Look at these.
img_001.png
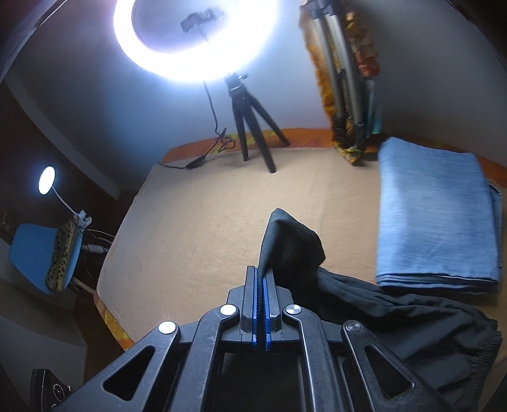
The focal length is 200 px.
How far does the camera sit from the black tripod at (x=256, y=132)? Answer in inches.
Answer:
The black tripod at (x=256, y=132) sits about 13.5 in away.
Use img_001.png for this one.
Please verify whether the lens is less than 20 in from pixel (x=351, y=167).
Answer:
Yes
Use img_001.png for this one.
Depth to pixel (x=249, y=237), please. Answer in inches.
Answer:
It's about 13.9 in away.
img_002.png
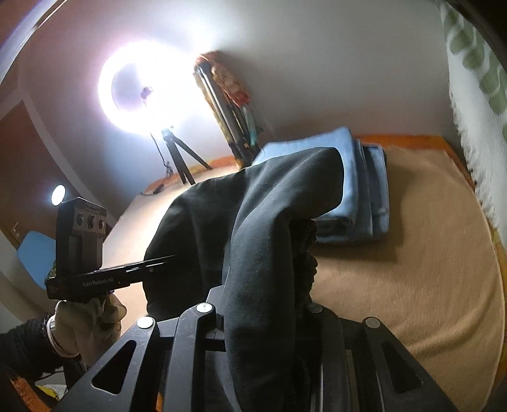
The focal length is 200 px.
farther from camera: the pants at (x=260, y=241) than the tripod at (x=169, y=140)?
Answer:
No
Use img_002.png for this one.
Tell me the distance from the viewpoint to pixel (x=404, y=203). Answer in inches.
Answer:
Looks like 9.7 in.
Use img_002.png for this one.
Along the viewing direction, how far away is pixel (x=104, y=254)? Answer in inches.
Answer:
Depth: 24.6 in.
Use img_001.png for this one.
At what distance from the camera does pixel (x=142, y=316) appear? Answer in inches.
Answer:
14.4 in or so.
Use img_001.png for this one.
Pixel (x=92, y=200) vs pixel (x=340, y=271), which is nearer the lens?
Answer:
That's pixel (x=340, y=271).
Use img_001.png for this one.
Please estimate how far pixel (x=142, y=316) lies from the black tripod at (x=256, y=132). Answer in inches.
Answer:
approx 18.9 in
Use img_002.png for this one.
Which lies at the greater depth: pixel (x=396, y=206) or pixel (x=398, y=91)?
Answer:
The more distant is pixel (x=398, y=91).
